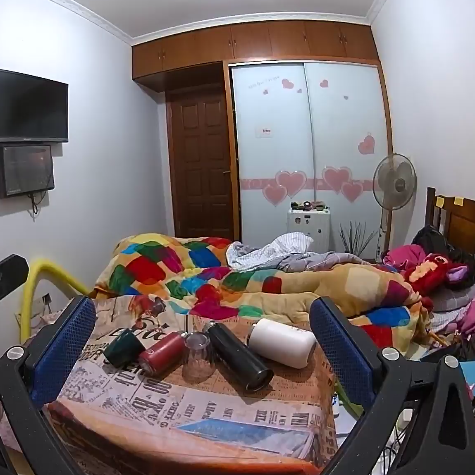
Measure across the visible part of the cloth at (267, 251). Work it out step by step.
Actual span ≈ 44.7 cm
Edges: (226, 258), (310, 244)
Span in the image = √((310 - 226)² + (258 - 244)²) = 85 px
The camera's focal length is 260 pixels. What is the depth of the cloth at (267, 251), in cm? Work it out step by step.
Depth = focal length · actual span / span in the image = 260 · 44.7 / 85 = 136.7 cm
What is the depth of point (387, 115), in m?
1.711
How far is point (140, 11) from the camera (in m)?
1.647
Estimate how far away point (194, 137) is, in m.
2.989
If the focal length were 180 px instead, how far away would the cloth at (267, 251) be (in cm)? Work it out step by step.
Depth = focal length · actual span / span in the image = 180 · 44.7 / 85 = 94.7 cm
